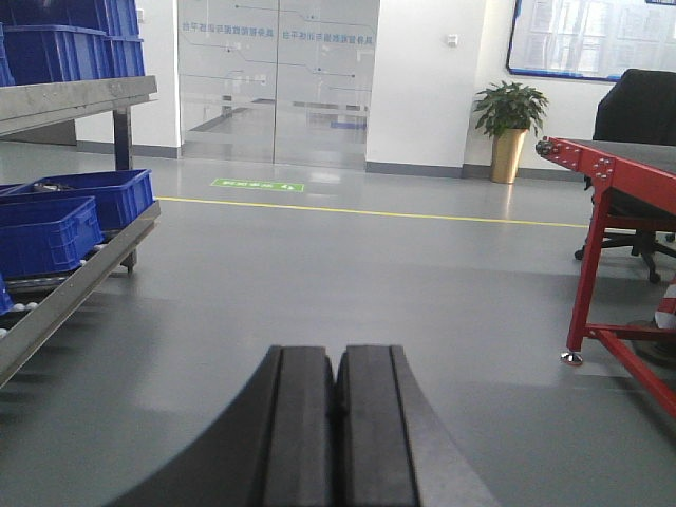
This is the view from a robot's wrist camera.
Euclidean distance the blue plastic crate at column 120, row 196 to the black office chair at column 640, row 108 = 283.3 cm.
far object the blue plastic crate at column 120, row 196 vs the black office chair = The black office chair.
